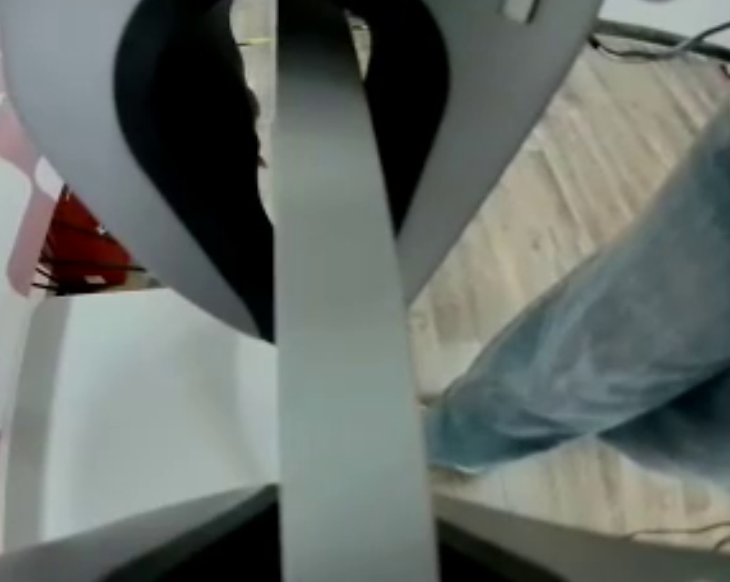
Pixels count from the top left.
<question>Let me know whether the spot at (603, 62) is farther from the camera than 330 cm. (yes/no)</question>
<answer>No.</answer>
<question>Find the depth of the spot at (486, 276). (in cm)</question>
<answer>Approximately 99.2 cm.</answer>
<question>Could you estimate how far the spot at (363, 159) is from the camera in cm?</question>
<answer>Approximately 8.3 cm.</answer>
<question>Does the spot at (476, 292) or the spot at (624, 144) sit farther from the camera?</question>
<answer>The spot at (624, 144).</answer>
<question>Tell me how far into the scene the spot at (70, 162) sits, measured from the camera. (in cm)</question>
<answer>Approximately 5.6 cm.</answer>
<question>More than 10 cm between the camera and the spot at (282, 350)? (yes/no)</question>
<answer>No.</answer>
